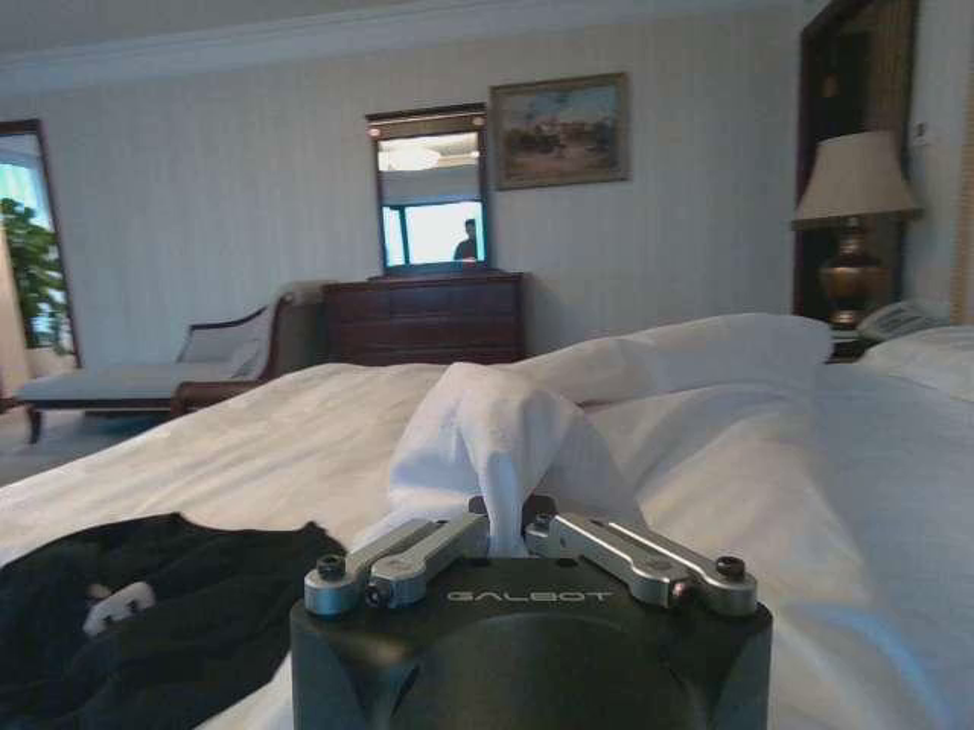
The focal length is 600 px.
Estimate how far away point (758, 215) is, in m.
3.465
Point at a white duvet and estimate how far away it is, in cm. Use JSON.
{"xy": [722, 444], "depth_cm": 60.0}
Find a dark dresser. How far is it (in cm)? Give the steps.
Location: (393, 320)
Edges: (326, 320), (521, 317)
Apparent size = sqrt((521 - 326)^2 + (320 - 317)^2) = 195 px
True size ≈ 113.0 cm
Distance = focal length * true size / apparent size = 600 * 113.0 / 195 = 347.7 cm
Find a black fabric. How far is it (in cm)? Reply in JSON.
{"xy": [177, 662], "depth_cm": 44.9}
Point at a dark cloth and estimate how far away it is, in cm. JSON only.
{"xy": [464, 250], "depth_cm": 373.3}
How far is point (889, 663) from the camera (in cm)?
33.5
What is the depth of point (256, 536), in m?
0.685
